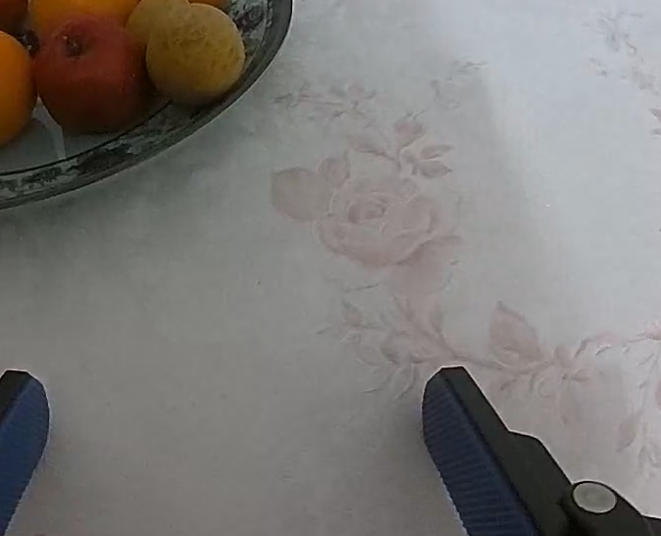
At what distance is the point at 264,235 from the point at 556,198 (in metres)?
0.083

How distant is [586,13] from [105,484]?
0.792ft

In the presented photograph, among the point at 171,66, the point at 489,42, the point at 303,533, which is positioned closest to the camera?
the point at 303,533

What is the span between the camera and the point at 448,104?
0.181 metres

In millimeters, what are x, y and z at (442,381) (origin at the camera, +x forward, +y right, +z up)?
(113, 22, -22)

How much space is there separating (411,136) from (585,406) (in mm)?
89

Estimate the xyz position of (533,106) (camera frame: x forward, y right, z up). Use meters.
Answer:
(0.184, 0.067, 0.051)

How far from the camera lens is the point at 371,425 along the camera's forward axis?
0.123m

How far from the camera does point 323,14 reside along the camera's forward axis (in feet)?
0.667

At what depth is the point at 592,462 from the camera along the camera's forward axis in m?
0.122

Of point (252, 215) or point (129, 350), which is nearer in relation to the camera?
point (129, 350)

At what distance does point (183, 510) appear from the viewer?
10.9cm

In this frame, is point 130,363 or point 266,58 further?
point 266,58

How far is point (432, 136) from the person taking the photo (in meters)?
0.172

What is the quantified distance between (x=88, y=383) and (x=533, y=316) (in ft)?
0.339

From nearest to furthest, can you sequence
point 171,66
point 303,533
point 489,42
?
point 303,533
point 171,66
point 489,42

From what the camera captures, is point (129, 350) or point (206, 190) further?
point (206, 190)

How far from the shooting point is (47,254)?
13.7 centimetres

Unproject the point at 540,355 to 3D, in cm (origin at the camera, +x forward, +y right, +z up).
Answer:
(13.5, 5.0, -2.1)

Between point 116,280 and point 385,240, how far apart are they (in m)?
0.066

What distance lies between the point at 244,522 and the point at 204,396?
0.093 ft

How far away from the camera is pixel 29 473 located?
3.84 inches

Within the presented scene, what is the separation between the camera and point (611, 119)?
0.604ft
